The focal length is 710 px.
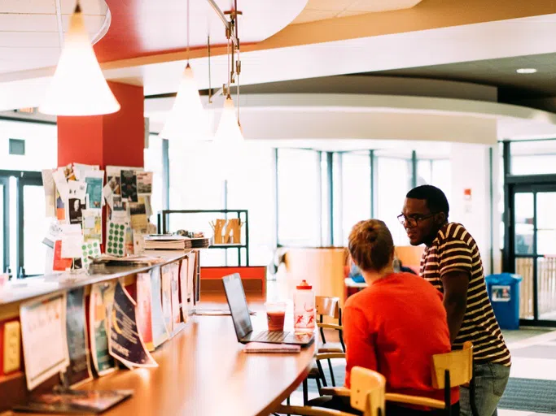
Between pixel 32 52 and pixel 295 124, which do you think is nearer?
pixel 32 52

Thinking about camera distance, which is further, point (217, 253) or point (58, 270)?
point (217, 253)

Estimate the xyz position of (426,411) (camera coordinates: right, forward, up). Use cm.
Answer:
(56, 266, -77)

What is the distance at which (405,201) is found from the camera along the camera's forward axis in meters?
3.15

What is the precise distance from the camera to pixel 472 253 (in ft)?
9.83

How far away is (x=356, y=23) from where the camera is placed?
189 inches

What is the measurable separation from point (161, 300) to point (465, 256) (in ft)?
4.52

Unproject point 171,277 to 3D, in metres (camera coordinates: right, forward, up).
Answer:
(-0.53, 3.49, -0.34)

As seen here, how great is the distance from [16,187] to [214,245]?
452 centimetres

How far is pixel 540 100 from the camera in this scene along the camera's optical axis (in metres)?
11.3

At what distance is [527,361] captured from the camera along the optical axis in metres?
8.10

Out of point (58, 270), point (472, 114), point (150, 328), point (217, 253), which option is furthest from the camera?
point (217, 253)

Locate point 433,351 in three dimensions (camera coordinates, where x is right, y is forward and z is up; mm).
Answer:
(576, 2621, -532)

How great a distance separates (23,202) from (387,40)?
6.49 meters

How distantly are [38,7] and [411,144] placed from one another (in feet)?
23.4

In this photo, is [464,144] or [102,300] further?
[464,144]

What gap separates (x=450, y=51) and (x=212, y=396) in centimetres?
367

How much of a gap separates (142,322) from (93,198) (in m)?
2.29

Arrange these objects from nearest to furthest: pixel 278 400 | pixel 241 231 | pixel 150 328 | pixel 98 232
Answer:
1. pixel 278 400
2. pixel 150 328
3. pixel 98 232
4. pixel 241 231

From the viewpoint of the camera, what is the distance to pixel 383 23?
4.71 m

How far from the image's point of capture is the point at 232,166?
3950 millimetres

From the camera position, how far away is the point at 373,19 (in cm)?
477

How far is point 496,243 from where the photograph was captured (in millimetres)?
10951
